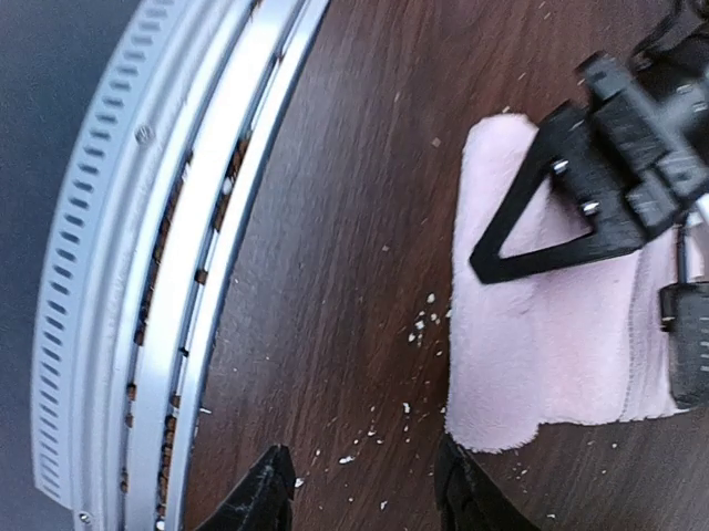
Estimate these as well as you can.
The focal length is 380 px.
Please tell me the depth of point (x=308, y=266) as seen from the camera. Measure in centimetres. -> Estimated at 19.3 centimetres.
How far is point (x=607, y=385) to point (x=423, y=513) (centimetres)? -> The distance is about 13.6 centimetres.
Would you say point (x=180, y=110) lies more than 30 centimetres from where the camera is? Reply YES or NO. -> NO
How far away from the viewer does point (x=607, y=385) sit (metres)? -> I'd say 0.176 metres.
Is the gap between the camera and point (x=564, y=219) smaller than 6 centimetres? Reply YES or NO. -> NO
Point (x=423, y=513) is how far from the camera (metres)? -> About 0.196 metres.
